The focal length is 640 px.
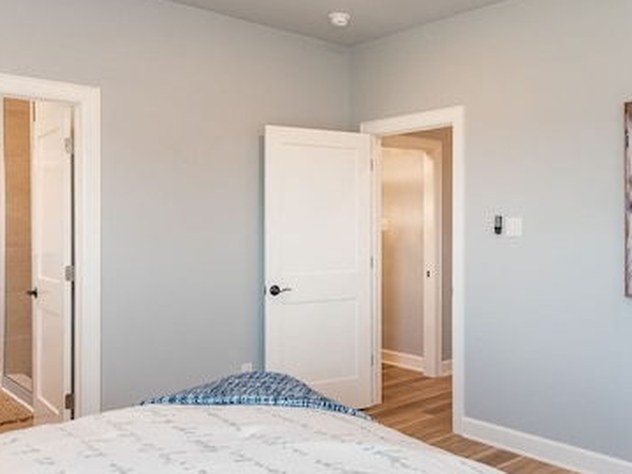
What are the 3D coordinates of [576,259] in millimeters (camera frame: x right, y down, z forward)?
(1415, 123, 3288)

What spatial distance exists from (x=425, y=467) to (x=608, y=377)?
206 centimetres

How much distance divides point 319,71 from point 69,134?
1737 millimetres

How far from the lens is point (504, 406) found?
368cm

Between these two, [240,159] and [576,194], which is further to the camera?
[240,159]

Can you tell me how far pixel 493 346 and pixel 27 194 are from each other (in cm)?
394

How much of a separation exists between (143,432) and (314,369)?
2526mm

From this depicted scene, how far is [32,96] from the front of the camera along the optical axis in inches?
142

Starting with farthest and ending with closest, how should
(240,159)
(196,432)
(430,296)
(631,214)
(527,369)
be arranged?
(430,296) → (240,159) → (527,369) → (631,214) → (196,432)

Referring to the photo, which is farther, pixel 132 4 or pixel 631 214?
pixel 132 4

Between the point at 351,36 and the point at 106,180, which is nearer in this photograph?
the point at 106,180

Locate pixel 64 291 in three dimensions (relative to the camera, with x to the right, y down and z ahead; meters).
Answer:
(-1.41, 0.32, 3.89)

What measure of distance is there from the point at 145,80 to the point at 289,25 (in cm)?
104

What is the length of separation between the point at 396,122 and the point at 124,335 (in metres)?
2.23

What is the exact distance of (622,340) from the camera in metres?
3.07

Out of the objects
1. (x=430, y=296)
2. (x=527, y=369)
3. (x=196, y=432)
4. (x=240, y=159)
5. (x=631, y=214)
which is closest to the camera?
(x=196, y=432)

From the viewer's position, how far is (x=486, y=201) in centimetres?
379

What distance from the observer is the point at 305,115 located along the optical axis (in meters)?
4.61

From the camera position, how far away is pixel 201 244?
13.5 feet

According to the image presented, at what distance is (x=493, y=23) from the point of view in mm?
3760

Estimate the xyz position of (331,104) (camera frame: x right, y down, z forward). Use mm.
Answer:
(132, -969, 4755)

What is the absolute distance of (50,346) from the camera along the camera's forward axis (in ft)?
13.7

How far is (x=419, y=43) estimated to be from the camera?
4256mm
